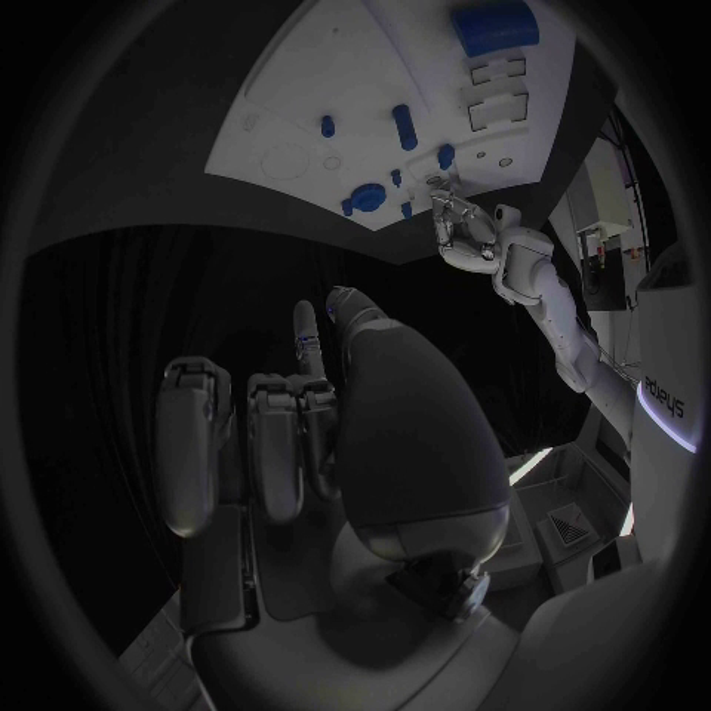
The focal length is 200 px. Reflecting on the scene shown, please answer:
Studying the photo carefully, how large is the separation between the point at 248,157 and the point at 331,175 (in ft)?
0.386

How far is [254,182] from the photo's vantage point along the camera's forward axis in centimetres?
21.6

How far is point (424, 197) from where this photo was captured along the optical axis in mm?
322

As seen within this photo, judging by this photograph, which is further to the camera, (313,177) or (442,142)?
(313,177)

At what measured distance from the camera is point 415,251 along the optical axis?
0.689m

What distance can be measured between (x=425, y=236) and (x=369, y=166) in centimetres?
38.0

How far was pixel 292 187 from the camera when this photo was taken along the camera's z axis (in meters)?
0.249

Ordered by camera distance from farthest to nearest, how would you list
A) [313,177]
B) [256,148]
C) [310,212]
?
[310,212]
[313,177]
[256,148]

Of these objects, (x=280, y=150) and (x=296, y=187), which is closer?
(x=280, y=150)

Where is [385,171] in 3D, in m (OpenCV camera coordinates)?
(0.053, -0.221, 0.247)

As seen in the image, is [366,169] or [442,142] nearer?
[442,142]

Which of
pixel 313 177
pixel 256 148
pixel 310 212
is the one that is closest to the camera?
pixel 256 148

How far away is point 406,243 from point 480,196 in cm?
30.8

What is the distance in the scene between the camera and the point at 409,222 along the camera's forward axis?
44.6cm

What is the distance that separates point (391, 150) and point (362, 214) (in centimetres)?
17.3

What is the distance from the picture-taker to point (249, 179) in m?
0.207

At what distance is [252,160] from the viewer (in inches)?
7.00

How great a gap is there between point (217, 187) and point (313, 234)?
0.860ft

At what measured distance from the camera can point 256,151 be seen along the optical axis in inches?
6.61

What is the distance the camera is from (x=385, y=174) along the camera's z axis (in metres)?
0.253

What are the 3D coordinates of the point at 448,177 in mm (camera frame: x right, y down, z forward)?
(159, -232, 252)

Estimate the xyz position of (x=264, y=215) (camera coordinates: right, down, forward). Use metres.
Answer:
(-0.158, -0.204, 0.310)

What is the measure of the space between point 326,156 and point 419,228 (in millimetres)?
370
